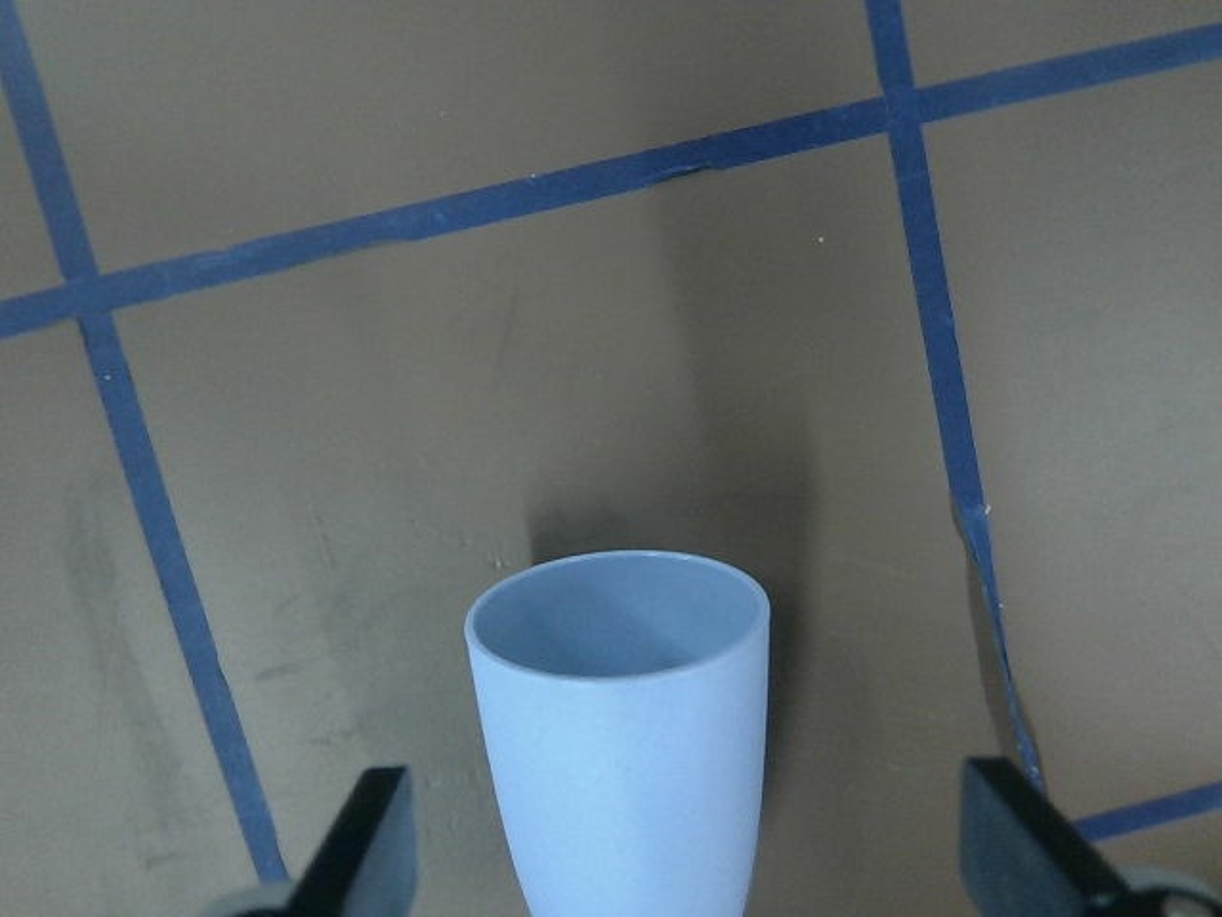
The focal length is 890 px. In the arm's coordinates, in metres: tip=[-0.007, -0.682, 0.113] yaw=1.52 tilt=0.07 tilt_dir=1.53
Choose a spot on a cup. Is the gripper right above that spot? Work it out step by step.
Cup: at (621, 660)
Going straight down, the gripper lands at: (658, 703)
Offset right in the picture ≈ -0.004 m
Offset up in the picture ≈ -0.012 m, after correcting for the viewing angle (in raw pixels, the point is above the landing spot)
Picture right, in the arm's axes = (cos(yaw), sin(yaw)) = (cos(1.52), sin(1.52)) = (0.051, 0.999)
Picture up, in the arm's axes = (-sin(yaw), cos(yaw)) = (-0.999, 0.051)
Move = offset right · picture right + offset up · picture up = -0.004 · (0.051, 0.999) + (-0.012) · (-0.999, 0.051) = (0.012, -0.005) m
New position = tip + move = (-0.007, -0.682) + (0.012, -0.005) = (0.005, -0.687) m
Length of the move = √(0.012² + (-0.005)²) = 0.013 m
Lined up (within 0.02 m)? 0.013 < 0.02, so yes
